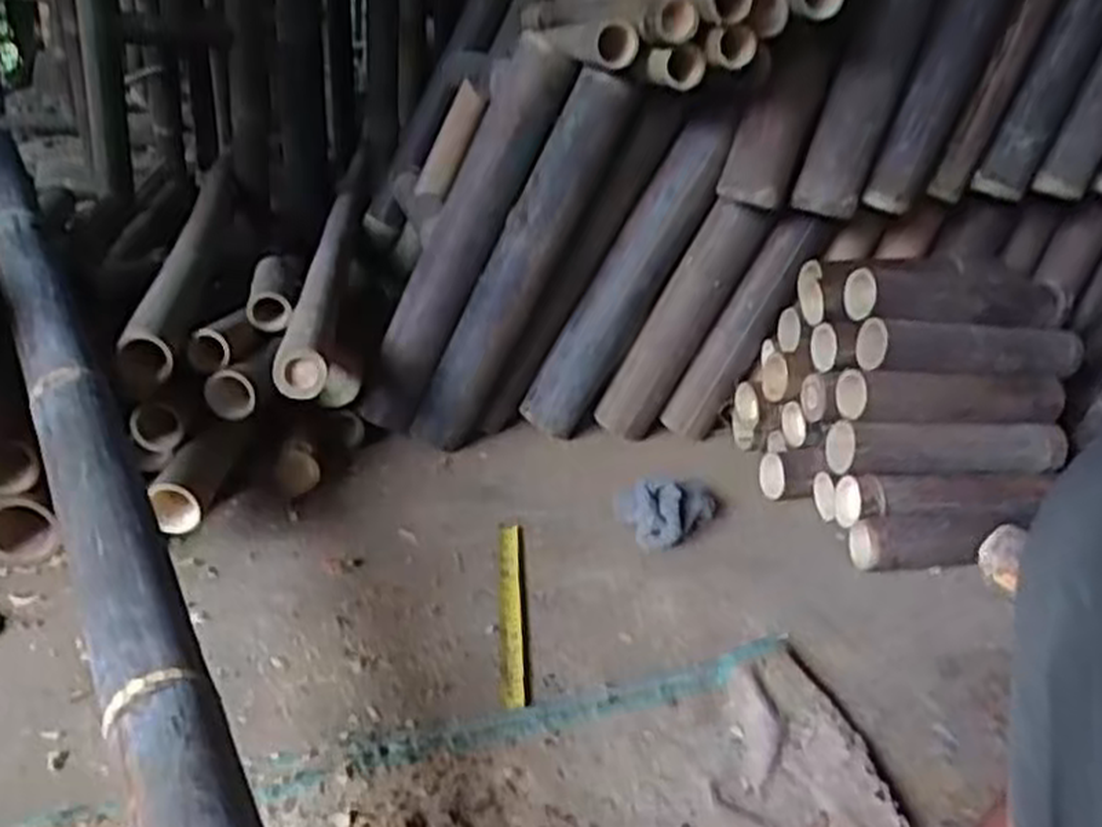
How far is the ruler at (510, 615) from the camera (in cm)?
95.5
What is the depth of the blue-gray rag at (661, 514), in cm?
108.1
